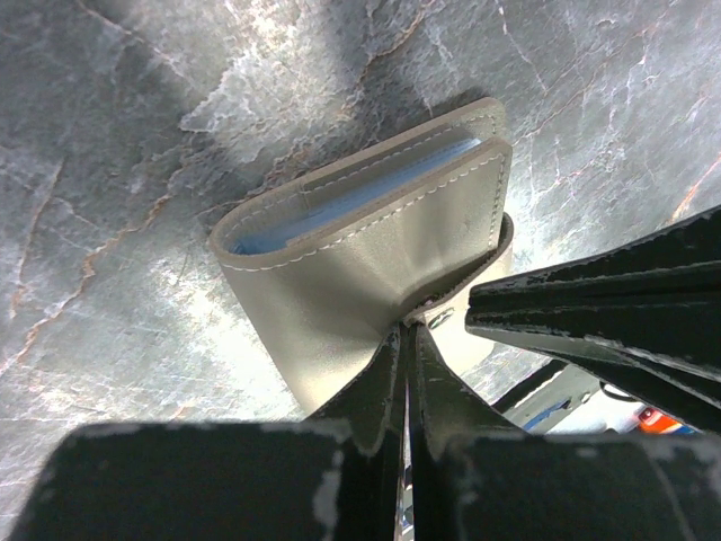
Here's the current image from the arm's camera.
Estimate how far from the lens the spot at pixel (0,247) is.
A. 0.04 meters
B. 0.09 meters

B

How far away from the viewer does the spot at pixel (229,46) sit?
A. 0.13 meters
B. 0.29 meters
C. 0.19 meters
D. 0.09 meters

D

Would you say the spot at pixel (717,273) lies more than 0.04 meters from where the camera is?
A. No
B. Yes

B

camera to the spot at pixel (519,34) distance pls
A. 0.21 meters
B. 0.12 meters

B

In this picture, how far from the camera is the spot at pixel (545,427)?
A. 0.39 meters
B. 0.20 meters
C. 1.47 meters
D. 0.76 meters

A

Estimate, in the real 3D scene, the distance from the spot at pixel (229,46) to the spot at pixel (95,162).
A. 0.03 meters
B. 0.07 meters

A

